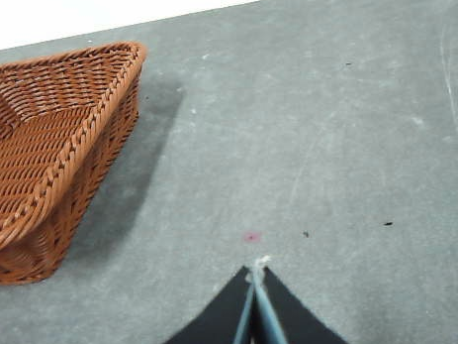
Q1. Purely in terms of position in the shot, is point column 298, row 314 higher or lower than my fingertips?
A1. lower

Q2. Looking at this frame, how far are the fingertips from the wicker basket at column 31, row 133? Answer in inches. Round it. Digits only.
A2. 16

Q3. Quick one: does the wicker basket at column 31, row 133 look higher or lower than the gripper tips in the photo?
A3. higher

